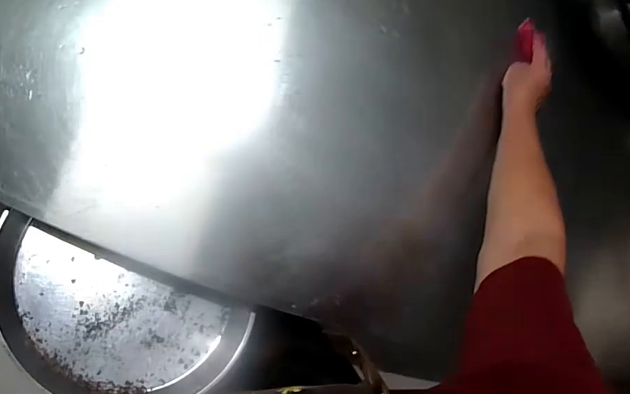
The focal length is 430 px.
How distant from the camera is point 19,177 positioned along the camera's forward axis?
1.445ft

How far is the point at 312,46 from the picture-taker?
0.51 meters

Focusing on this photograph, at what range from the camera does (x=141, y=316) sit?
1.896 feet

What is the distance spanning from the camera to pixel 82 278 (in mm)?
558

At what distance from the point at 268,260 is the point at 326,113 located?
0.19 m

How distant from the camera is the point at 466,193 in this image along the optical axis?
22.27 inches

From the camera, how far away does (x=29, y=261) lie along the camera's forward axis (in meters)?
0.53

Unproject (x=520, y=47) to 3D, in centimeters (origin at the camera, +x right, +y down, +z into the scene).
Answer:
(31.6, -21.1, 55.5)

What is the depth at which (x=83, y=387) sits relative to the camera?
20.16 inches

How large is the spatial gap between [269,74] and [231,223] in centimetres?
18.3

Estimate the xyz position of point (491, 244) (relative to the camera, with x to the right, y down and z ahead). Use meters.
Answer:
(0.183, 0.050, 0.409)

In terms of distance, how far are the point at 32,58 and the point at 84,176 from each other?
18.0 centimetres

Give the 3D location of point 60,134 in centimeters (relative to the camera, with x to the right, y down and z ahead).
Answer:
(-31.1, -7.4, 45.1)

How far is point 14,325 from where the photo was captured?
1.579 ft

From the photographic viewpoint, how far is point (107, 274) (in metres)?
0.57

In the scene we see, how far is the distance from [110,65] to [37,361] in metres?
0.44
